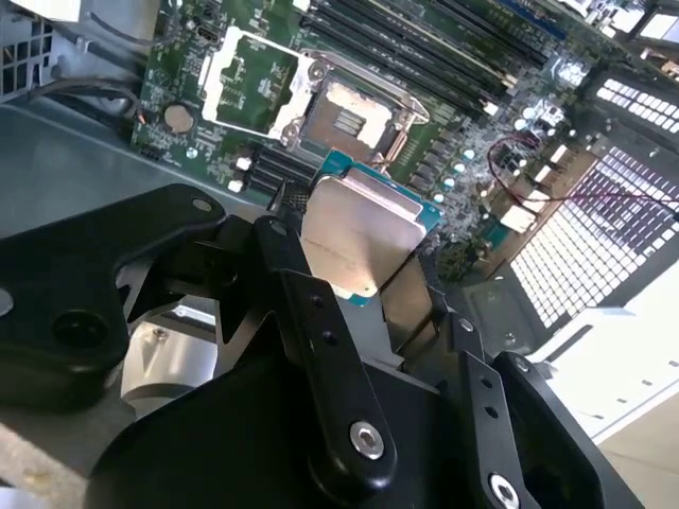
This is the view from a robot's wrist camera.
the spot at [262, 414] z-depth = 0.068 m
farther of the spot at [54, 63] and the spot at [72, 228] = the spot at [54, 63]
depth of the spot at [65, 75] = 0.307 m
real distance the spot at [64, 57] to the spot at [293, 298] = 0.324 m
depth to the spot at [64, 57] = 0.300 m
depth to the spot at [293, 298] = 0.084 m
